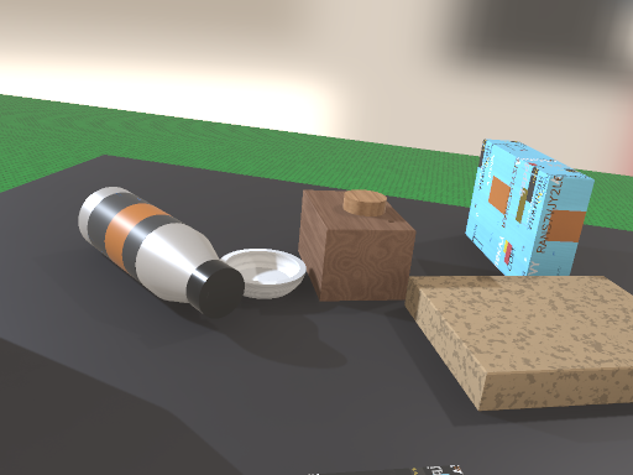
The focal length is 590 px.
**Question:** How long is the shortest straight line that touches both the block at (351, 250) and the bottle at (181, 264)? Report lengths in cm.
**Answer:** around 5.6 cm

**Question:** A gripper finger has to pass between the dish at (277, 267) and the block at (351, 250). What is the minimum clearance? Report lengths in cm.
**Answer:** around 0.6 cm

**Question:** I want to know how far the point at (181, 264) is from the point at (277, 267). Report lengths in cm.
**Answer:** around 9.2 cm

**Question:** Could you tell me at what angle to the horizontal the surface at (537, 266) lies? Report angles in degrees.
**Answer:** around 90 degrees

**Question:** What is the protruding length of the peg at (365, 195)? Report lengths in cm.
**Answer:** around 1.0 cm

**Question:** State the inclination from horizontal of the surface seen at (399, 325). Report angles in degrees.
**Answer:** around 0 degrees

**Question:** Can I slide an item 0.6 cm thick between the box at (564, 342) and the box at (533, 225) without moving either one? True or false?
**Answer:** true

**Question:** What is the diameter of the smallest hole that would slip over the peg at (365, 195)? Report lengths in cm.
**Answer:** around 2.9 cm

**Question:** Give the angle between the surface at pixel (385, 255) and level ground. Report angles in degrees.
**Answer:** around 90 degrees

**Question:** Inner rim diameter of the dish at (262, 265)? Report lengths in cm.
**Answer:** around 4.9 cm

